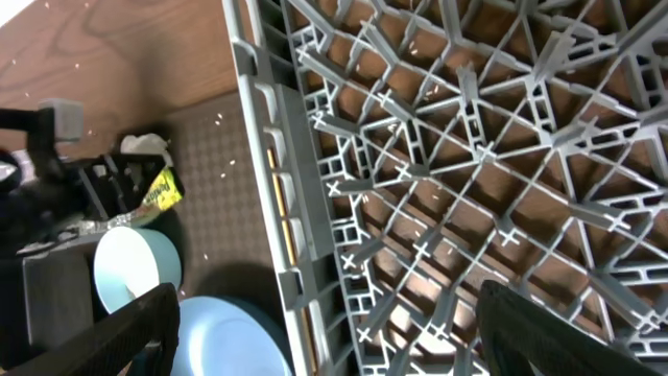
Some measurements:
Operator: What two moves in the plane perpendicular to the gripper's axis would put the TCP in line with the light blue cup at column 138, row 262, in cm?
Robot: 25.7 centimeters left, then 20.6 centimeters down
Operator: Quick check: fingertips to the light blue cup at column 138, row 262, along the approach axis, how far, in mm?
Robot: 290 millimeters
